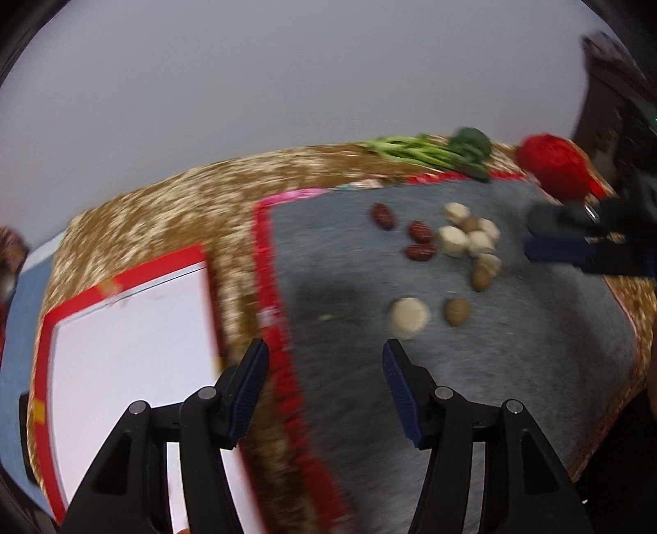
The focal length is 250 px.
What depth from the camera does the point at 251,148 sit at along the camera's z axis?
1.065 feet

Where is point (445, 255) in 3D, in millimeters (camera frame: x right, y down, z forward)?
(117, -22, 227)

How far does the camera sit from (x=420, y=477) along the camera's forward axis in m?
0.115

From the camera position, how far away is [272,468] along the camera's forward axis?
4.94 inches

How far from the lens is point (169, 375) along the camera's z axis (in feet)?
0.534

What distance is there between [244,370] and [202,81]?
0.343m

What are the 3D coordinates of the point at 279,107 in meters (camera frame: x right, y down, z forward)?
(-0.064, -0.235, 0.288)

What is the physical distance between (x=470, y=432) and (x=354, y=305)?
0.473 ft

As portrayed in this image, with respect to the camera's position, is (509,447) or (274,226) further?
(274,226)

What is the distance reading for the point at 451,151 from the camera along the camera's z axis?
281 millimetres

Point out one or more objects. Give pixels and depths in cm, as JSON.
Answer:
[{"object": "grey felt mat", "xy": [513, 370], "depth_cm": 15.2}, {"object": "gold cloth", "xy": [173, 210], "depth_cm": 26.7}, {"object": "red-framed white board", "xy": [123, 349], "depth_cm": 17.3}]

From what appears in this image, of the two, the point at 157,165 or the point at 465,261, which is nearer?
the point at 465,261

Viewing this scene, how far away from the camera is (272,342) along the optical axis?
172mm

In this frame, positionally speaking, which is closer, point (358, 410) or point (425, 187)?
point (358, 410)

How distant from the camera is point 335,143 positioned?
1.152 feet

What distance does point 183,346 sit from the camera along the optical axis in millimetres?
178

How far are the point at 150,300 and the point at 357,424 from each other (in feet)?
0.695

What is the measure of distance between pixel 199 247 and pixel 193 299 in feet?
0.153
